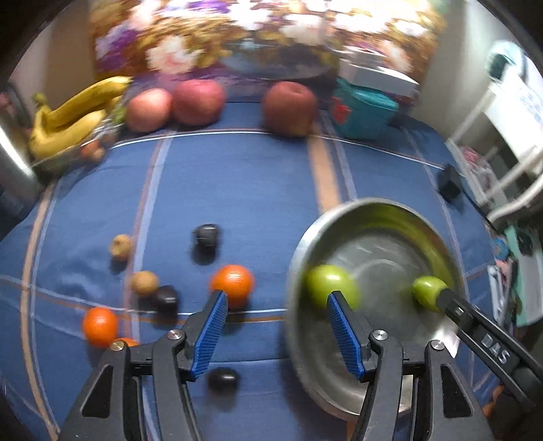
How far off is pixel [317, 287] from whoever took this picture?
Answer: Pixel [317, 287] sits about 166 millimeters away.
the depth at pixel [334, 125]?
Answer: Estimated at 294 millimeters.
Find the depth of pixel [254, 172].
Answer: The depth is 234 millimeters.
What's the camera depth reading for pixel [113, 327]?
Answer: The camera is 132 millimeters from pixel [113, 327].
